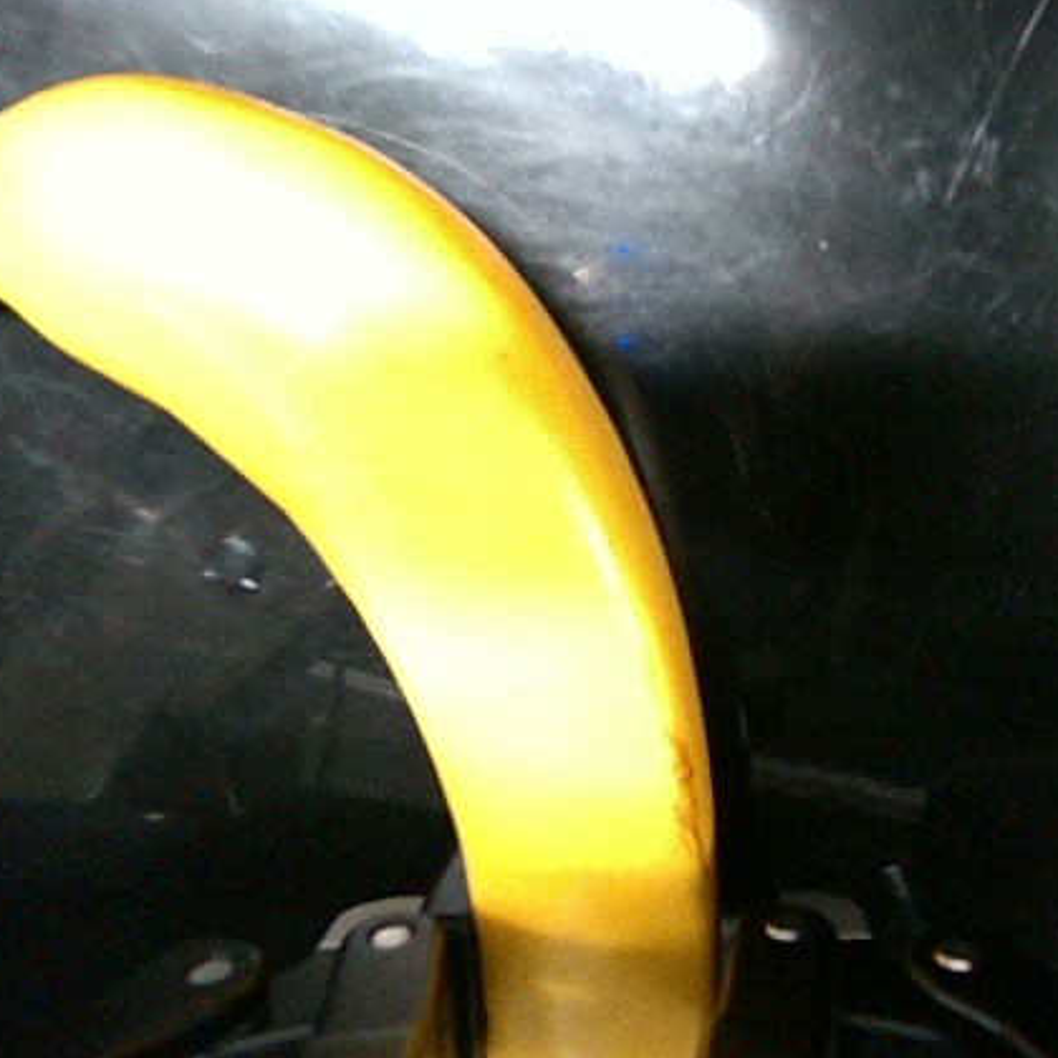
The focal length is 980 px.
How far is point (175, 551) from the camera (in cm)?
14.7
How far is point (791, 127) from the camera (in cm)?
13.3
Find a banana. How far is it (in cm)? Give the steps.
Pixel: (445, 526)
Opposite edges: (36, 94), (716, 941)
Span in pixels = √((716 - 36)² + (941 - 94)²) = 1086 px
Real span ≈ 12.3 cm
Distance from the camera = focal length × real span / span in pixels = 980 × 12.3 / 1086 = 11.1 cm
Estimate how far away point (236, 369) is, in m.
0.099
